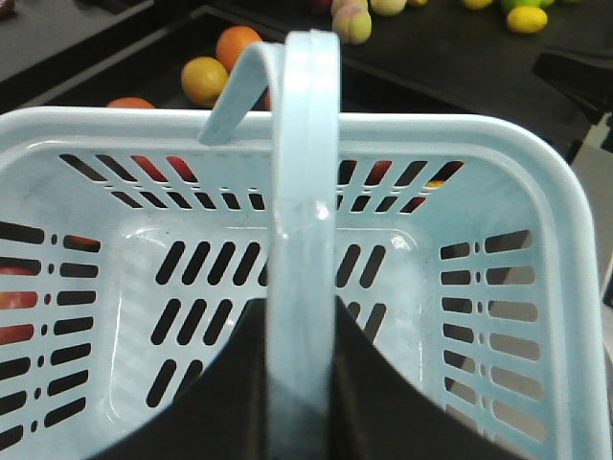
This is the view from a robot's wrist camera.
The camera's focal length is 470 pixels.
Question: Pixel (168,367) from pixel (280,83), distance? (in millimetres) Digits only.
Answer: 271

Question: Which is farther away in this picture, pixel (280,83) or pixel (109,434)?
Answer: pixel (109,434)

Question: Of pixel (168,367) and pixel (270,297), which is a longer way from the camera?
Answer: pixel (168,367)

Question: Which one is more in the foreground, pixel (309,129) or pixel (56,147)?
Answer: pixel (309,129)

